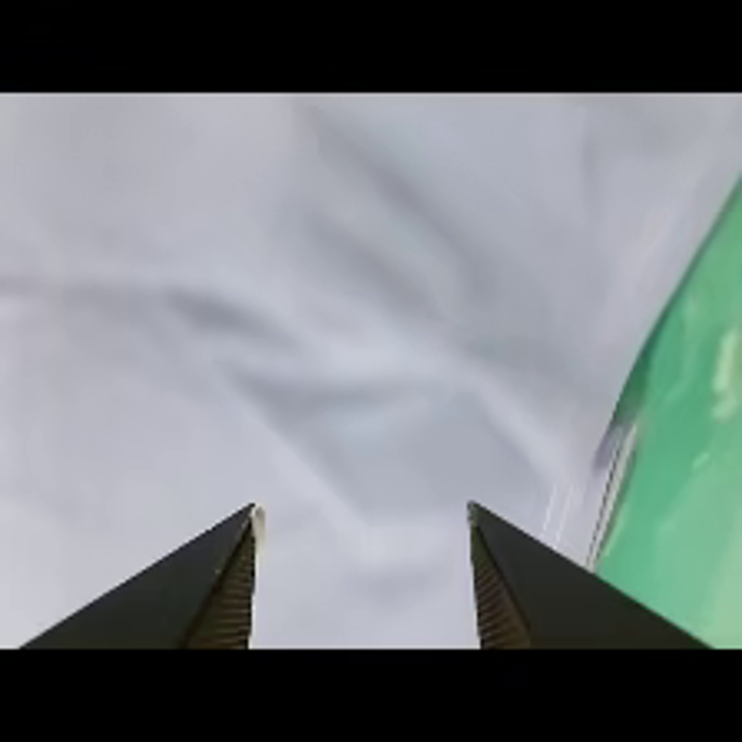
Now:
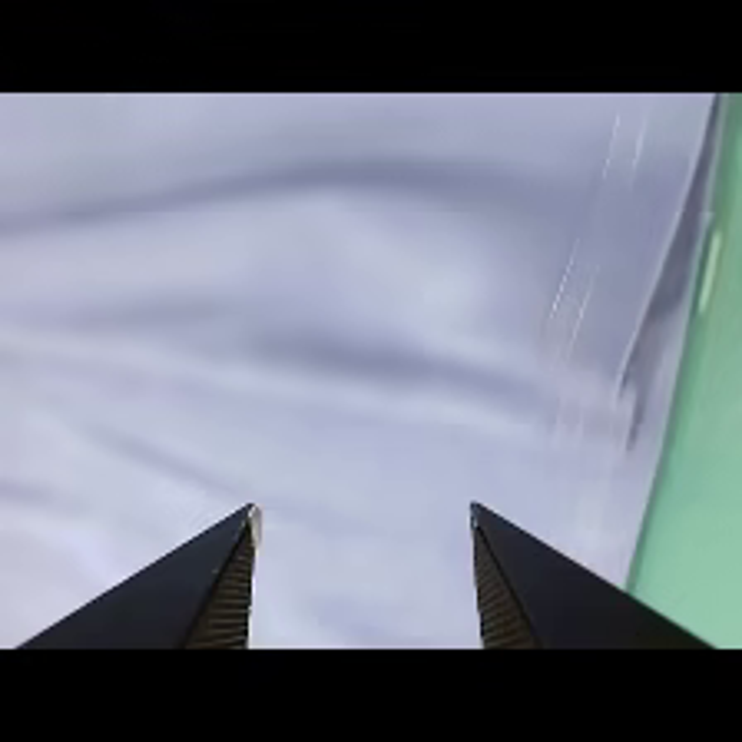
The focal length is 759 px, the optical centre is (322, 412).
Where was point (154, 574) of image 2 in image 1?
on the gripper
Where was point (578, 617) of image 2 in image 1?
on the gripper
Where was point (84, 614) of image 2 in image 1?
on the gripper
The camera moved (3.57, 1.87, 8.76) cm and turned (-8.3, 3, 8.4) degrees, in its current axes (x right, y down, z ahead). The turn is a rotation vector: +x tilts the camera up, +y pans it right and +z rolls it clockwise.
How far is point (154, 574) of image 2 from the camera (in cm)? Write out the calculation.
Match in image 1: it moves with the camera, so can't triangulate
Depth by eye ≈ 12.9 cm
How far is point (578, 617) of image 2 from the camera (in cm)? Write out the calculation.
Match in image 1: it moves with the camera, so can't triangulate
Depth by eye ≈ 11.0 cm
